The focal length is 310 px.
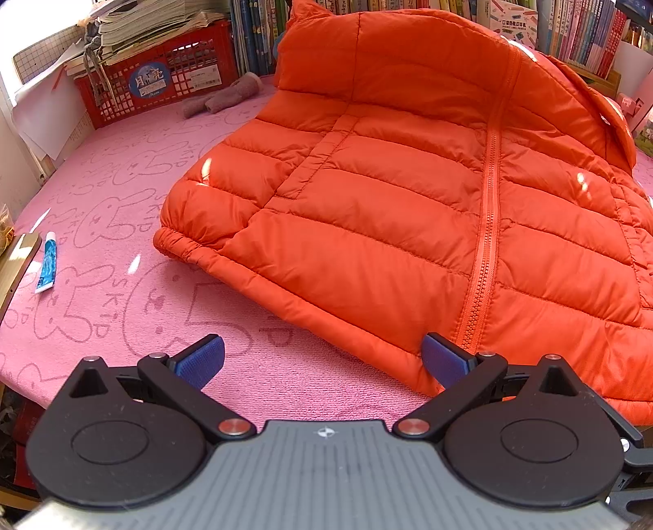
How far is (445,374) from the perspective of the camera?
0.111 m

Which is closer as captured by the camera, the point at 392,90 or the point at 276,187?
the point at 276,187

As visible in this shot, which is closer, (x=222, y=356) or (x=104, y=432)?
(x=104, y=432)

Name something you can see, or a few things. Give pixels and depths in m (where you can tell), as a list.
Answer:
- small blue tube (47, 267)
- red basket (163, 77): 0.445 m
- orange quilted puffer jacket (408, 195): 0.193 m
- pink bunny-print cloth (123, 228): 0.242 m

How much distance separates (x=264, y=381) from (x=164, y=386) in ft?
0.276

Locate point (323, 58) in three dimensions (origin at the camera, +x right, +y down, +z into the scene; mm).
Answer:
(-2, -199, 246)

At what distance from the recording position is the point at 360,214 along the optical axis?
0.181 meters

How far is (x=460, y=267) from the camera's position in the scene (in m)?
0.160

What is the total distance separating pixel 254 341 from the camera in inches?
6.49

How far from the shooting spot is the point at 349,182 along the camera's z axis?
201mm

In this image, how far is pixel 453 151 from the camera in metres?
0.226

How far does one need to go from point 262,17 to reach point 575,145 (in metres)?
0.505

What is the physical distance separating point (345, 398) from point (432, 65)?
0.938ft

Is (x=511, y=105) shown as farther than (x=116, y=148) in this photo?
No

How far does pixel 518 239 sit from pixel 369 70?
20.4 cm

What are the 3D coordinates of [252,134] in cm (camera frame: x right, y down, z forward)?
(-6.6, -11.7, 25.3)

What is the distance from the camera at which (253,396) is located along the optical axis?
144 mm

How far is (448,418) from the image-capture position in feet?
0.201
